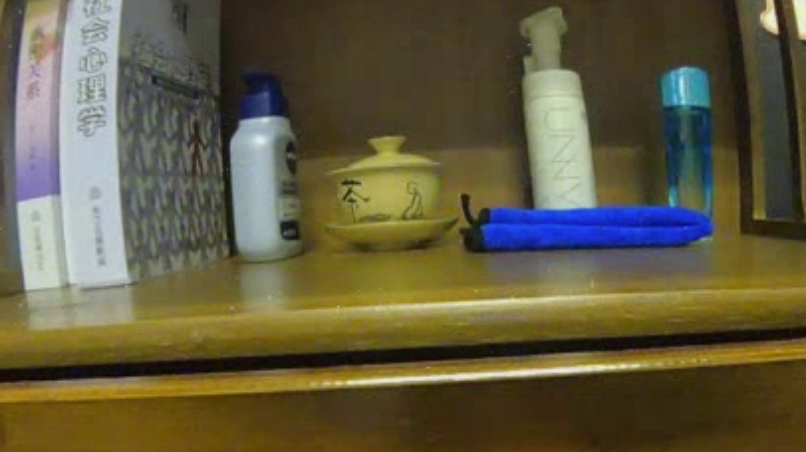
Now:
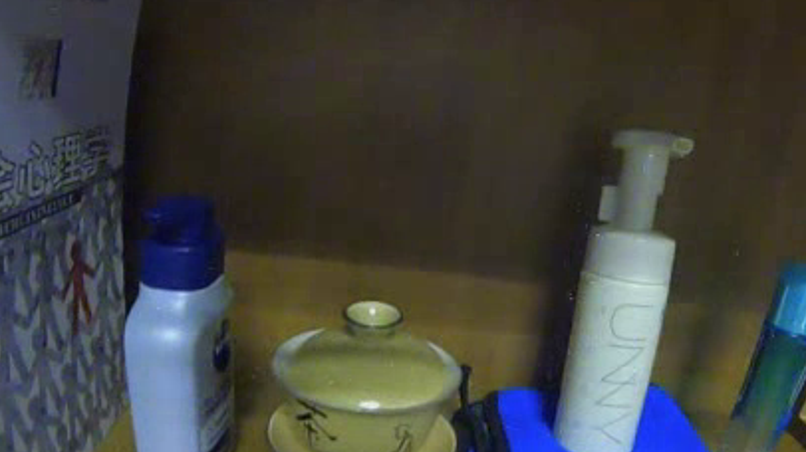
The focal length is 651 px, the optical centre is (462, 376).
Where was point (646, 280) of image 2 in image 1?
[562, 94]
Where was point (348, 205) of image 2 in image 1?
[369, 113]
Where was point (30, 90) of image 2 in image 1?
[176, 23]
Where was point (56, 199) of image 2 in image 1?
[187, 88]
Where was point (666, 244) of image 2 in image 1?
[571, 74]
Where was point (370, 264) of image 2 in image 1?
hidden
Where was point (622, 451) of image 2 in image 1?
[586, 213]
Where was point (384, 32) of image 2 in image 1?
[371, 9]
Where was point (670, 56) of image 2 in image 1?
out of view
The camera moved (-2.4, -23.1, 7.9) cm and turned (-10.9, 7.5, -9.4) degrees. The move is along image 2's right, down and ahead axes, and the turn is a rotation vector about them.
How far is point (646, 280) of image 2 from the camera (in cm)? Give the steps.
Match in image 1: (562, 94)
Lens distortion: too large to triangulate
Estimated depth ≈ 27.8 cm
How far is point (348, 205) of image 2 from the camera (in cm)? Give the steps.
Match in image 1: (369, 113)
Lens distortion: too large to triangulate
Estimated depth ≈ 32.6 cm
